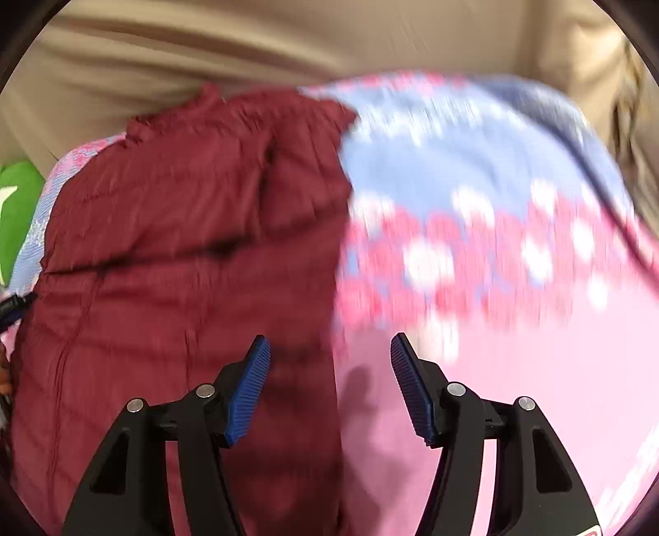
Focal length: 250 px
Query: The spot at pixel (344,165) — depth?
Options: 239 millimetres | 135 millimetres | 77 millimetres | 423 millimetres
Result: 239 millimetres
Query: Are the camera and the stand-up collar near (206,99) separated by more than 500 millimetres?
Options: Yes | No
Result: No
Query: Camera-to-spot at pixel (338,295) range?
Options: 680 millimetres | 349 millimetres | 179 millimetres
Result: 179 millimetres
